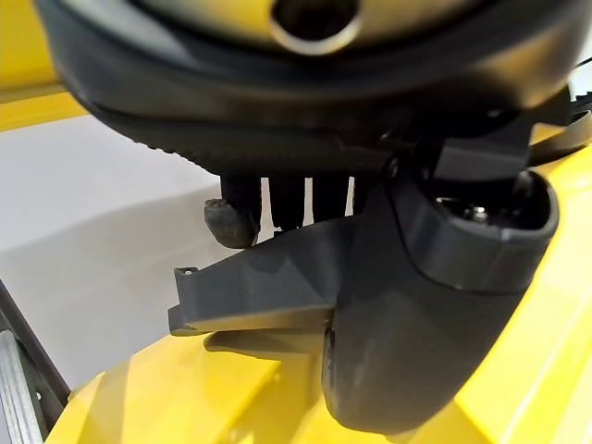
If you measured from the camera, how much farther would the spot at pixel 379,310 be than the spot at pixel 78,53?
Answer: 0.023 m.
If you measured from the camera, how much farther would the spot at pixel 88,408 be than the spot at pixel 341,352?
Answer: 0.048 m.
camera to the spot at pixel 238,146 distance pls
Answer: 0.067 m.
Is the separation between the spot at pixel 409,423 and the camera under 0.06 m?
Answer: Nope.
